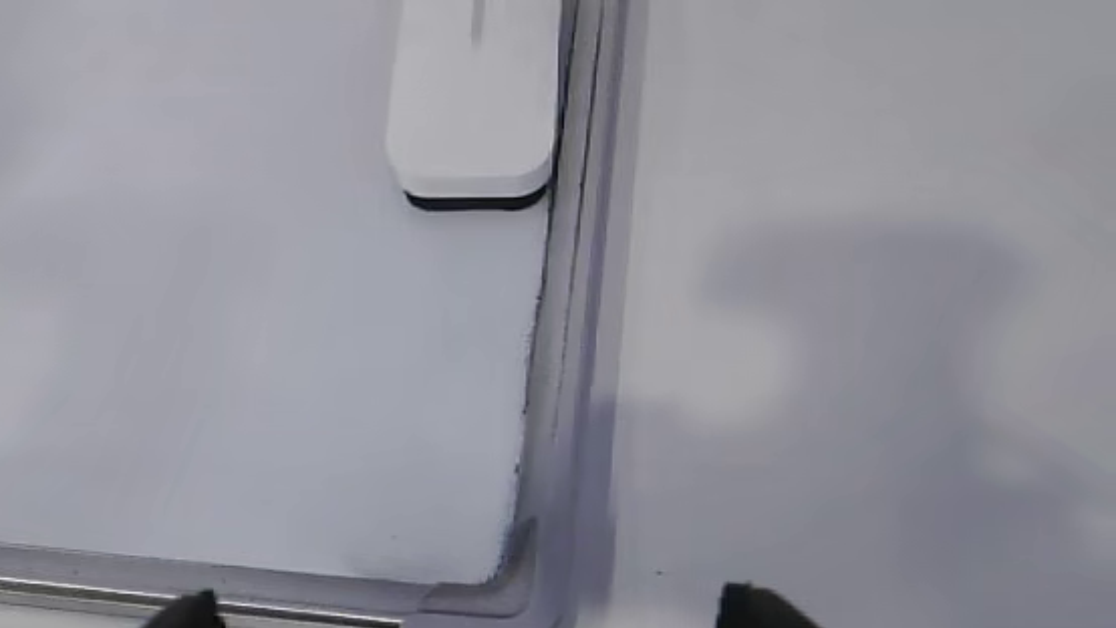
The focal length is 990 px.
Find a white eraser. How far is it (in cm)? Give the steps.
Location: (478, 61)
Edges: (389, 103), (556, 103)
Apparent size = 556 - 389 = 167 px
Real size ≈ 6.2 cm
Depth = focal length · real size / apparent size = 990 · 6.2 / 167 = 36.8 cm
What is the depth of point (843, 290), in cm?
36.0
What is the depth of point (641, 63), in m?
0.421
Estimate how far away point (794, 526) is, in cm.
32.2
